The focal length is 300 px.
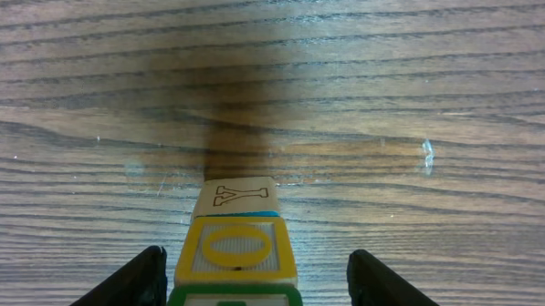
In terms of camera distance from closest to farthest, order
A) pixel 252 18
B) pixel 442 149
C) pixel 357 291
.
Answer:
pixel 357 291, pixel 252 18, pixel 442 149

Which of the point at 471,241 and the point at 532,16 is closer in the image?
the point at 532,16

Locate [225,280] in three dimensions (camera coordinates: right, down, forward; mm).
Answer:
(-11, 30, 69)

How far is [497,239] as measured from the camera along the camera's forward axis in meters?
0.146

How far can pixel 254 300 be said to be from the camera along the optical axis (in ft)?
0.214

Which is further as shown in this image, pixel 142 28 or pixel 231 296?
pixel 142 28

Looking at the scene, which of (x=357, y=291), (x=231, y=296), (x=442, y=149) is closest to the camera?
(x=231, y=296)

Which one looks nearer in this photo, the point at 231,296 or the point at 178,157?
the point at 231,296

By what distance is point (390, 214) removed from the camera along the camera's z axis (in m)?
0.137

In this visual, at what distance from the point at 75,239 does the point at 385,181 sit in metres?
0.141

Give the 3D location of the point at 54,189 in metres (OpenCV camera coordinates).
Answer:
(-0.092, 0.016, 0.122)

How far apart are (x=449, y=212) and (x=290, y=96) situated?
94mm

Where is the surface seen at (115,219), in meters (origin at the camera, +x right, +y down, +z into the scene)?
(-0.069, 0.029, 0.128)

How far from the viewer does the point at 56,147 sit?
0.117 m

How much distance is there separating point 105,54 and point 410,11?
0.377ft

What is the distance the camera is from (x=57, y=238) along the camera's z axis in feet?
0.422

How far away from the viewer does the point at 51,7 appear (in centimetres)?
10.2

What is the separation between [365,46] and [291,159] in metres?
0.053

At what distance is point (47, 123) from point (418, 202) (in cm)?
16.1

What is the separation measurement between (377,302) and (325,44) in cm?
8.8

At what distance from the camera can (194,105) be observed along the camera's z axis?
116 millimetres

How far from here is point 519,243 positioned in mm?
148

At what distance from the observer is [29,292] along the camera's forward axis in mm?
136
